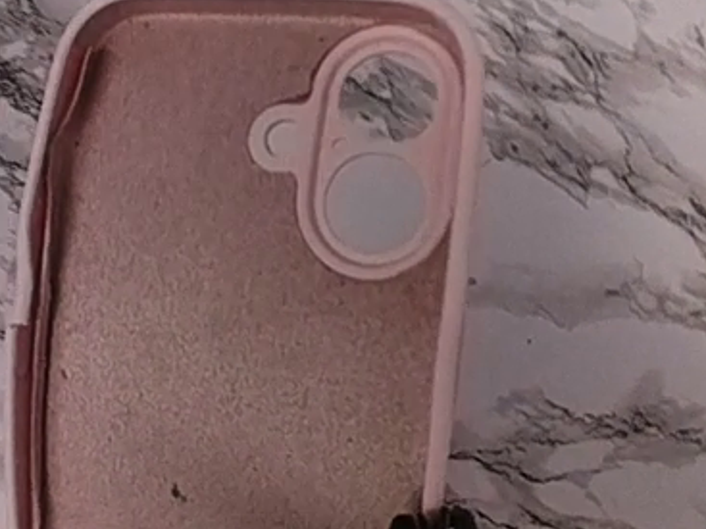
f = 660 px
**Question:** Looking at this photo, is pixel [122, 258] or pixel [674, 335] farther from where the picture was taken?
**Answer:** Pixel [674, 335] is the more distant one.

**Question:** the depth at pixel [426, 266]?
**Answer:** Around 3.9 in.

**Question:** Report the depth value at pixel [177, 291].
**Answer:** Around 4.2 in.

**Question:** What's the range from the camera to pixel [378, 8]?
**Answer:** Its depth is about 4.0 in.

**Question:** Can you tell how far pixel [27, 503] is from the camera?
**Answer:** Roughly 4.3 in.

